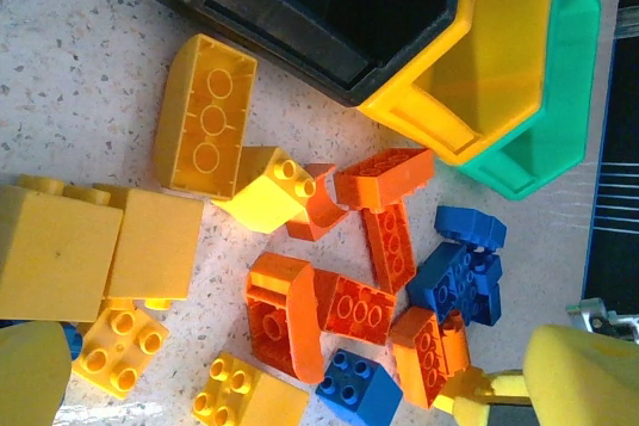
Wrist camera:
(1) Would moving the yellow plastic brick at column 208, row 92 left or right bring it to the horizontal centre of the image? Return JSON.
Solution: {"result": "right"}
(2) Is the blue brick at column 358, row 390 found to the left or right of the yellow plastic brick at column 208, row 92 in this wrist-cam image? Return JSON.
Solution: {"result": "right"}
(3) Should the yellow plastic brick at column 208, row 92 go down or up in the frame in order to reach the blue brick at column 358, row 390? Return JSON.
Solution: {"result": "down"}
